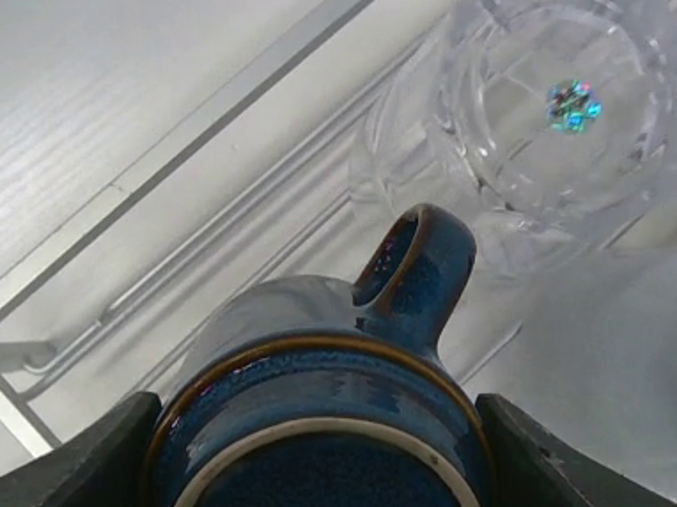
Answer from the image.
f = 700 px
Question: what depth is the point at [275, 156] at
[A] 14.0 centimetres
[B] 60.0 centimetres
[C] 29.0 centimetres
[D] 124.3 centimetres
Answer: C

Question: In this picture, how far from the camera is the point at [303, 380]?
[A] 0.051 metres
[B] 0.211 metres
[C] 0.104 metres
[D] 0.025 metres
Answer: C

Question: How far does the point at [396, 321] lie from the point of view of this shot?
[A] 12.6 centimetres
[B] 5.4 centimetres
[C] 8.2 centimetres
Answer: A

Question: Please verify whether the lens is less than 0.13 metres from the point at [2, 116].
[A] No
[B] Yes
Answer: A

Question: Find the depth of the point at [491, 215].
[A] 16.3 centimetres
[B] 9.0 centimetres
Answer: A

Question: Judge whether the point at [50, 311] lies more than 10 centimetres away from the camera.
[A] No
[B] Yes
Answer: B

